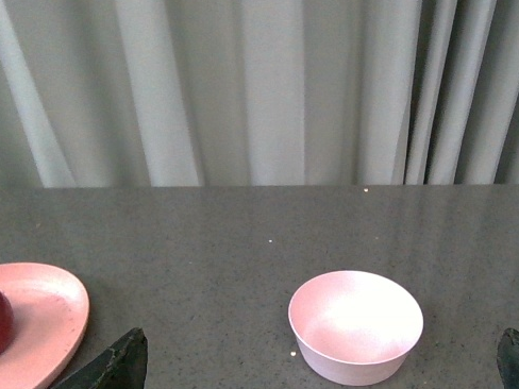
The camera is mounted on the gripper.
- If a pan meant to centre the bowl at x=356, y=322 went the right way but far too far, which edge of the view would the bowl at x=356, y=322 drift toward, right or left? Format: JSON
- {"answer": "left"}
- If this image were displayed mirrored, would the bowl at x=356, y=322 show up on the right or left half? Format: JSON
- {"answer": "left"}
